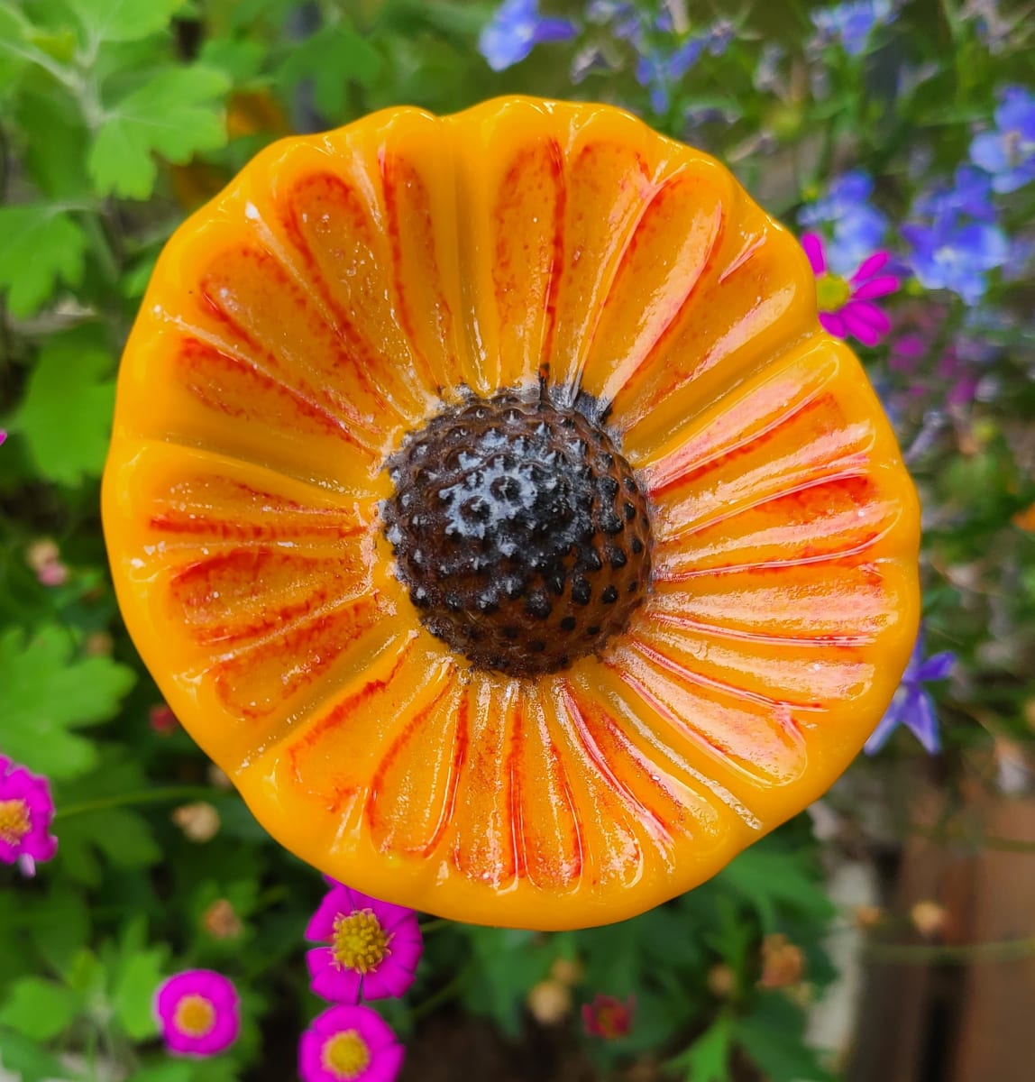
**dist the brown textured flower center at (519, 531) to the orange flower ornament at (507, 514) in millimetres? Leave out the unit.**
3

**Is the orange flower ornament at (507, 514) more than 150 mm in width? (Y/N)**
N.

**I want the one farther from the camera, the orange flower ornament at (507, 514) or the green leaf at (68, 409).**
green leaf

